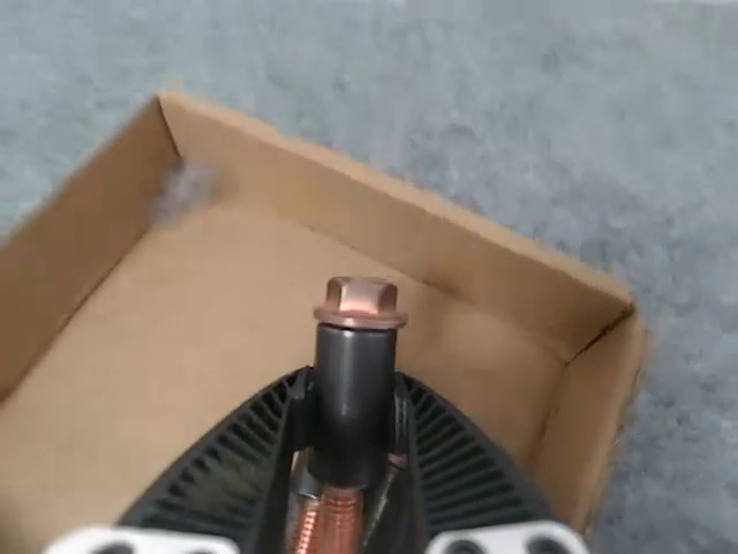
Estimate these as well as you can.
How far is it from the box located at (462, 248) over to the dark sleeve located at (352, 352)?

Approximately 61 mm

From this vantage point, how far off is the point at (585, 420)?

Approximately 137 mm

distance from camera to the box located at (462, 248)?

Approximately 160 mm

